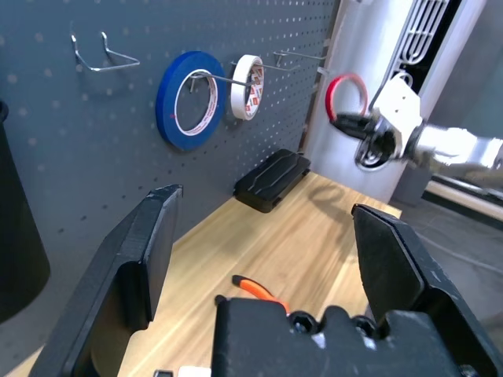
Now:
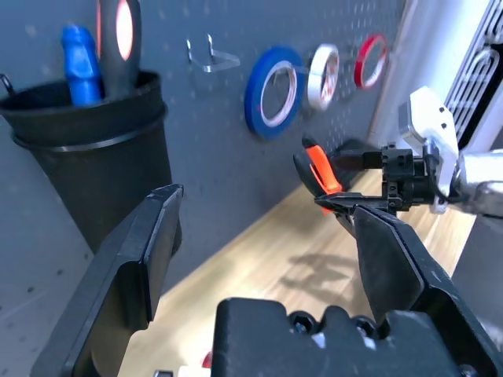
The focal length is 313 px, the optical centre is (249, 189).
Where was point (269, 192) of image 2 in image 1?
[192, 207]
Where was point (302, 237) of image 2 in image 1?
[227, 256]
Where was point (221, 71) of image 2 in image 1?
[120, 73]
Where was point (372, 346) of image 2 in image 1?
on the gripper
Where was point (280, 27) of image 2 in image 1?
[195, 29]
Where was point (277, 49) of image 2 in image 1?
[192, 53]
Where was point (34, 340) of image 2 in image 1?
out of view
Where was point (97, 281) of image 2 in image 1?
on the gripper
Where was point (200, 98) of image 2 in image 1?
[96, 103]
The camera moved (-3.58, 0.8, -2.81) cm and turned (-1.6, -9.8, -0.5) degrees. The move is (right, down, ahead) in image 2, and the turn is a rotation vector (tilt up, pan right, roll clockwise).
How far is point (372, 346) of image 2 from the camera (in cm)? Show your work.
In image 1: it moves with the camera, so can't triangulate
Depth by eye ≈ 5.8 cm
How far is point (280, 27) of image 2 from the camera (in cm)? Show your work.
In image 1: (195, 29)
Lens distortion: small
Without the rotation = (195, 29) rotated by (1.6, 9.8, 0.5) degrees = (250, 20)
Shift in x = 250 − 280 = -30 px
Pixels from centre = 250 − 249 = 1 px
Depth = (focal length × move right − pixels from centre × move ahead) ÷ shift = (313 × (-3.58) − 1 × (-2.81)) ÷ (-30) = (-1120.54 − (-2.81)) ÷ (-30) = -1117.73 ÷ (-30) = 37.3 cm
